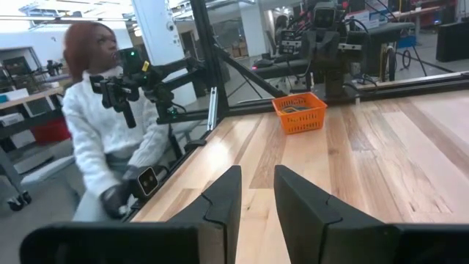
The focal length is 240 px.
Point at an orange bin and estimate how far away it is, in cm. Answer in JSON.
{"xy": [300, 121], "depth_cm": 56.4}
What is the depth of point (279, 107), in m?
0.682
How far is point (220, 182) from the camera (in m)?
0.085
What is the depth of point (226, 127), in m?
0.719
